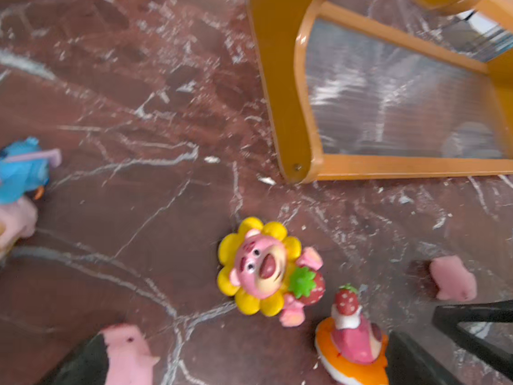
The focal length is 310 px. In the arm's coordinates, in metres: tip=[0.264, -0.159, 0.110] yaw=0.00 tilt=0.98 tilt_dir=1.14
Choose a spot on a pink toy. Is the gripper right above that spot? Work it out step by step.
Pink toy: at (457, 283)
Spot straight below the gripper: (151, 328)
Offset right in the picture ≈ 0.286 m
Offset up in the picture ≈ 0.029 m
Picture right, in the arm's axes = (cos(yaw), sin(yaw)) = (cos(0.00), sin(0.00)) = (1.000, 0.000)
Picture up, in the arm's axes = (-sin(yaw), cos(yaw)) = (0.000, 1.000)
Move = offset right × picture right + offset up × picture up = 0.286 × (1.000, 0.000) + 0.029 × (0.000, 1.000) = (0.286, 0.029) m
New position = tip + move = (0.264, -0.159) + (0.286, 0.029) = (0.550, -0.130) m
Distance to move = √(0.286² + 0.029²) = 0.287 m
Lined up (within 0.02 m)? 0.287 ≥ 0.02, so no
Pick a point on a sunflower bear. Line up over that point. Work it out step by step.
Sunflower bear: at (272, 278)
Spot straight below the gripper: (151, 328)
Offset right in the picture ≈ 0.061 m
Offset up in the picture ≈ 0.025 m
Picture right, in the arm's axes = (cos(yaw), sin(yaw)) = (cos(0.00), sin(0.00)) = (1.000, 0.000)
Picture up, in the arm's axes = (-sin(yaw), cos(yaw)) = (0.000, 1.000)
Move = offset right × picture right + offset up × picture up = 0.061 × (1.000, 0.000) + 0.025 × (0.000, 1.000) = (0.061, 0.025) m
New position = tip + move = (0.264, -0.159) + (0.061, 0.025) = (0.325, -0.134) m
Distance to move = √(0.061² + 0.025²) = 0.066 m
Lined up before the move (within 0.02 m)? 0.066 ≥ 0.02, so no
